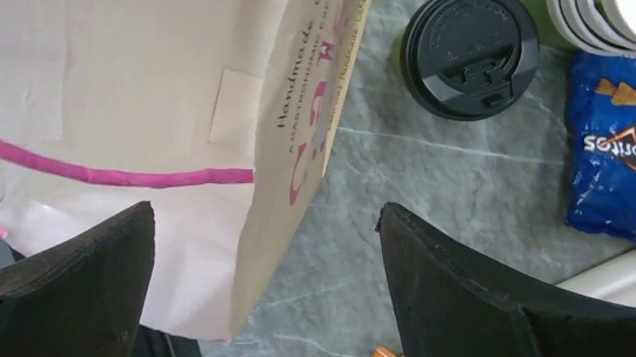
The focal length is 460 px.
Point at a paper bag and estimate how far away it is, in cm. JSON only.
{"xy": [171, 32], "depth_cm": 31.3}
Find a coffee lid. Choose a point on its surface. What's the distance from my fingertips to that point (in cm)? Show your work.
Where the fingertips would meet: pixel (266, 211), depth ≈ 14.9 cm
Coffee lid: pixel (468, 56), depth ≈ 29.7 cm
Forward = object depth − fingertip depth = 29.7 − 14.9 = 14.8 cm
Right of the fingertips ≈ 12.5 cm
Down from the fingertips ≈ -8.1 cm
Distance = √(forward² + right² + down²) = √(14.8² + 12.5² + (-8.1)²) = 21.0 cm
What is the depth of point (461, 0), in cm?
29.3
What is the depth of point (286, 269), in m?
0.452
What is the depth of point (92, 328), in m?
0.100
